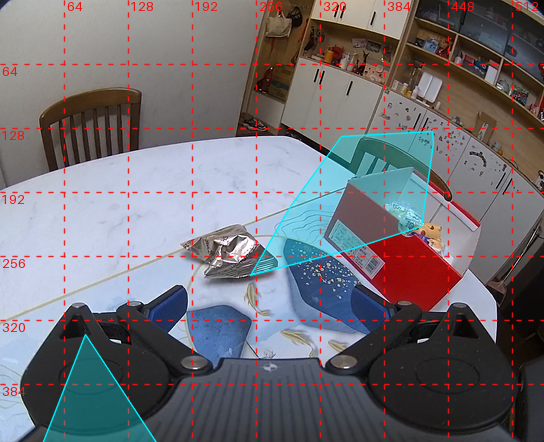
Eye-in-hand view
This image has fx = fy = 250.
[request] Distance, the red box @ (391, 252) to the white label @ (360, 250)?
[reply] 5.1 cm.
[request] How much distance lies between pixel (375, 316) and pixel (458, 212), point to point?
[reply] 49.0 cm.
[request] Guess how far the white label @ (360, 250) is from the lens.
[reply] 35.8 cm.
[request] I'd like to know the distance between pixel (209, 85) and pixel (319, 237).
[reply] 107.1 cm.
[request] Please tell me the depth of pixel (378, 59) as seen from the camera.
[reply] 191.3 cm.
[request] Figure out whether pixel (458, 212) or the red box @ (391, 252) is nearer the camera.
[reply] The red box @ (391, 252).
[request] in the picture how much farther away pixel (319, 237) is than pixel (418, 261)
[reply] 12.4 cm.
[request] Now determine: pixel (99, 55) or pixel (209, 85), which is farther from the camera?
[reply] Pixel (209, 85).
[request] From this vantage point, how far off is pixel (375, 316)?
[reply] 10.8 cm.
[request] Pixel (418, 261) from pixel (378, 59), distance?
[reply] 248.2 cm.
